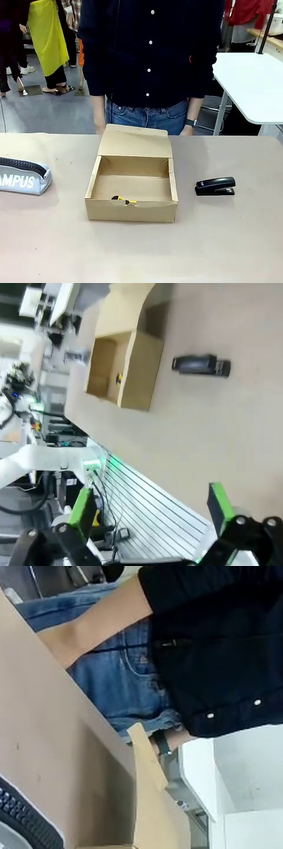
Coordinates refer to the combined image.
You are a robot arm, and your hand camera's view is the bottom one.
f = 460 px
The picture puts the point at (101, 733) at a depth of 0.77 metres.
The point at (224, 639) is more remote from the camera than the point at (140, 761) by 0.11 metres.
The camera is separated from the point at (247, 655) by 0.79 metres.
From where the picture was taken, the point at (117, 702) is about 0.88 metres away.
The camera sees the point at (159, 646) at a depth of 0.82 metres.
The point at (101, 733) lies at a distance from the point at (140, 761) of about 0.12 metres.
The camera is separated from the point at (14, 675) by 0.54 metres.
